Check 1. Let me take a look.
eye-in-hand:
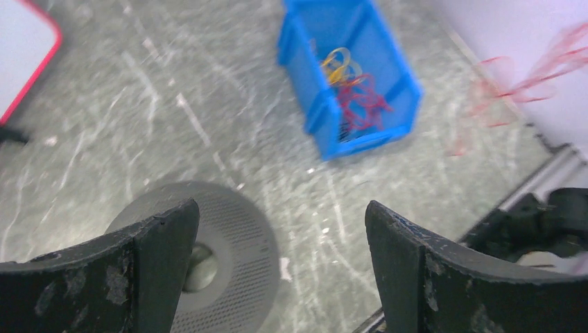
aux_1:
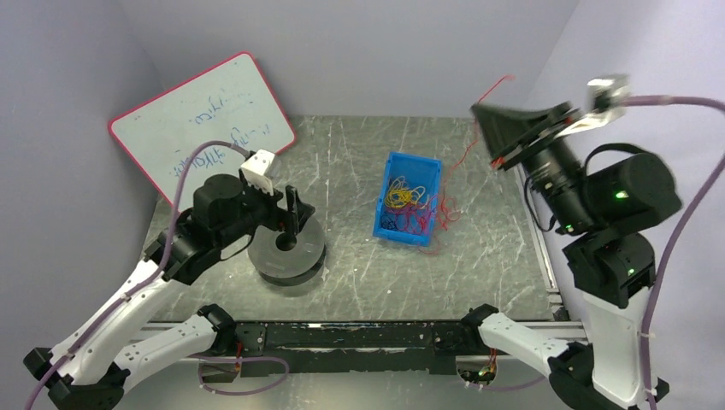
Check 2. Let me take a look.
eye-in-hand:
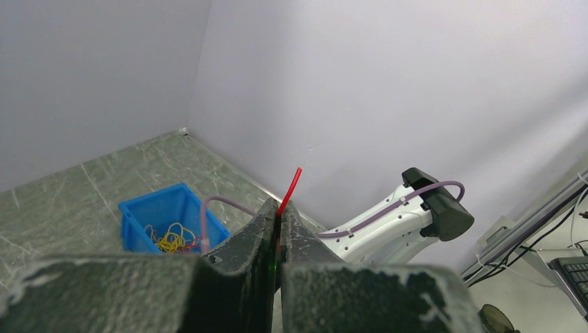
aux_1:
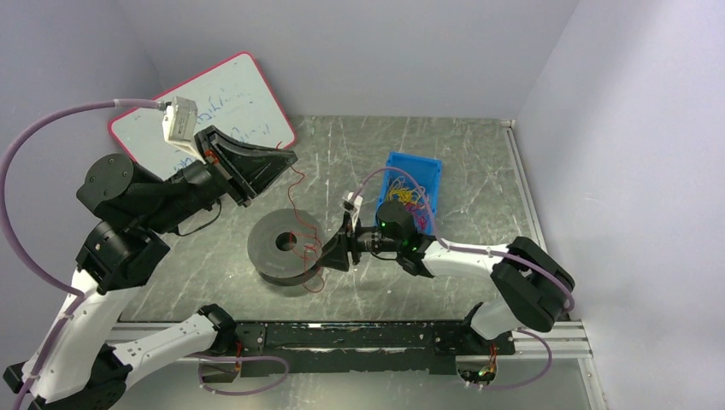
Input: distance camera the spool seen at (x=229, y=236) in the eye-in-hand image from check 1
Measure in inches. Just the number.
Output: 13.8
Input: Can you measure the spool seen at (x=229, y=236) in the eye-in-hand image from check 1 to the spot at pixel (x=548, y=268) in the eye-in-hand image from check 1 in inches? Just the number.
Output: 21.6
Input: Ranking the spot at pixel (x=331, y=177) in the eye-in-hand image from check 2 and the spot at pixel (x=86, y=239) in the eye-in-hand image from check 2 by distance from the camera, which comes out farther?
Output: spot at pixel (x=331, y=177) in the eye-in-hand image from check 2
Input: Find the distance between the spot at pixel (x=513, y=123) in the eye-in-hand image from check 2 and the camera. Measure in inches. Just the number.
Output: 26.0
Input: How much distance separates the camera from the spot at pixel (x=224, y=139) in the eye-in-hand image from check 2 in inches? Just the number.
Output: 40.9
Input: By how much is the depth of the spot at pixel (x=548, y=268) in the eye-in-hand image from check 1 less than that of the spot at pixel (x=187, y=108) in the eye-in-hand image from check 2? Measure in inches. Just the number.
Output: 21.0
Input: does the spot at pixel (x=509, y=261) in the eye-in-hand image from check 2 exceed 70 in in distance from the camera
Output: no
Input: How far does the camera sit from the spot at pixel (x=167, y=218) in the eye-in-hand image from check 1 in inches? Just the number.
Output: 4.5
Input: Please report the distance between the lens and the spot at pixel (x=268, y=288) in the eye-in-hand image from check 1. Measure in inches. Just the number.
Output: 13.4
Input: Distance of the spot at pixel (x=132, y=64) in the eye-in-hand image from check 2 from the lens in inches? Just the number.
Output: 29.8
